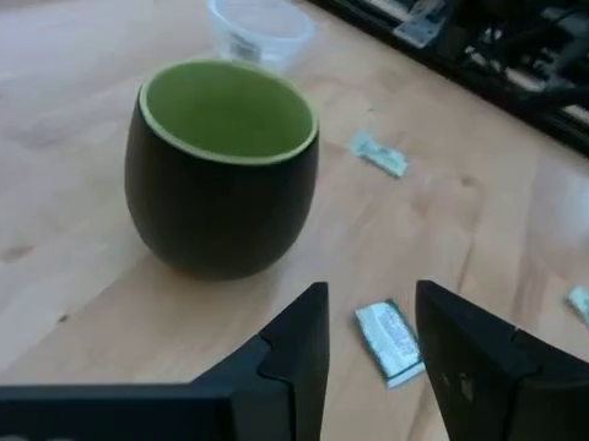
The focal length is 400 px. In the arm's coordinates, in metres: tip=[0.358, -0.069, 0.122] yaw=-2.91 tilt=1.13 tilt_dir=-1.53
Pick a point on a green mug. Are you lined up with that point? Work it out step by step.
Green mug: pixel (227, 214)
Where the gripper would land, going straight down: (259, 426)
Error right in the picture ≈ -0.041 m
Error up in the picture ≈ 0.068 m
Picture right, in the arm's axes = (cos(yaw), sin(yaw)) = (cos(-2.91), sin(-2.91)) = (-0.973, -0.230)
Picture up, in the arm's axes = (-sin(yaw), cos(yaw)) = (0.230, -0.973)
Move = error right · picture right + error up · picture up = -0.041 · (-0.973, -0.230) + 0.068 · (0.230, -0.973) = (0.056, -0.057) m
Goal = tip + move = (0.358, -0.069) + (0.056, -0.057) = (0.414, -0.126) m
Distance to move = √(0.056² + (-0.057)²) = 0.080 m
Lined up (within 0.02 m)? 0.080 ≥ 0.02, so no
